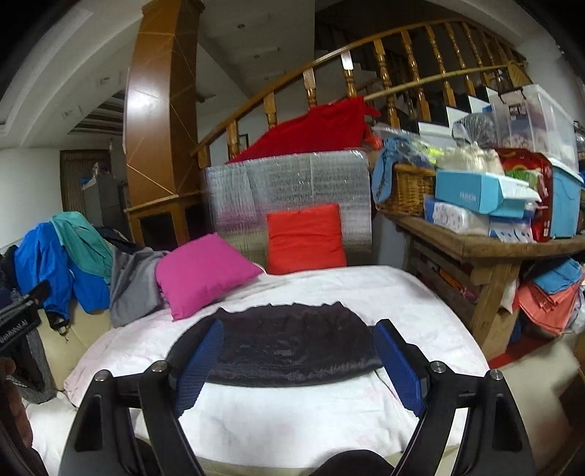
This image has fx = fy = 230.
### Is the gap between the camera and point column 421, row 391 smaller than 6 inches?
Yes

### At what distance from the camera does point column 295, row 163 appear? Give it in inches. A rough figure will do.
46 inches

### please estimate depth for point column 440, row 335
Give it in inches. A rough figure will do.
20 inches

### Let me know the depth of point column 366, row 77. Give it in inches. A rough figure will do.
109 inches

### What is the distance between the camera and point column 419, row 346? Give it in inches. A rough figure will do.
19 inches

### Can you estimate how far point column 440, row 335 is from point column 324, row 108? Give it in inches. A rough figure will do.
49 inches

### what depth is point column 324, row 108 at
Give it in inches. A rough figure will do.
43 inches

